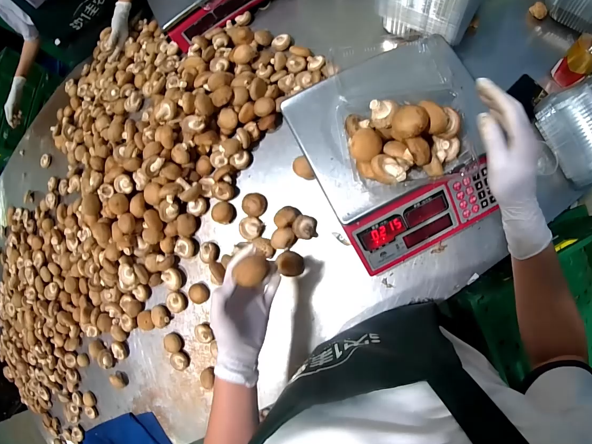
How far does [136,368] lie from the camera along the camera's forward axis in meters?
0.635

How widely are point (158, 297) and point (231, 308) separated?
0.326 m

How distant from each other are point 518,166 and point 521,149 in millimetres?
19

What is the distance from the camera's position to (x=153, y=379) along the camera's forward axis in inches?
24.60

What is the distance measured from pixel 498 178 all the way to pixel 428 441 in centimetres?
25.5

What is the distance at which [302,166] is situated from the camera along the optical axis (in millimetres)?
557

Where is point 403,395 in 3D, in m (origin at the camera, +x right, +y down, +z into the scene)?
(0.081, 0.138, 0.223)

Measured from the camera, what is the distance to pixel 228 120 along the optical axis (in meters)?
0.583

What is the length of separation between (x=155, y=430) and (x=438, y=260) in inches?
28.65

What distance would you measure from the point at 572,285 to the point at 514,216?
550 millimetres

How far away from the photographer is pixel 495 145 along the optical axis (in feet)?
0.900

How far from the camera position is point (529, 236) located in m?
0.282

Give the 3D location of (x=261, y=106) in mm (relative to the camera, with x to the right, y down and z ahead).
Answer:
(-67, -208, 566)

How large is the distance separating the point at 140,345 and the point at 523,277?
726mm

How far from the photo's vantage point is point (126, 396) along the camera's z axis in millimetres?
627

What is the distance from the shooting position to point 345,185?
1.499ft

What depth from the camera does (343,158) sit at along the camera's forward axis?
459 mm

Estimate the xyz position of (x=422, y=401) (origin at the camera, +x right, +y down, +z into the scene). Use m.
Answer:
(0.093, 0.138, 0.210)
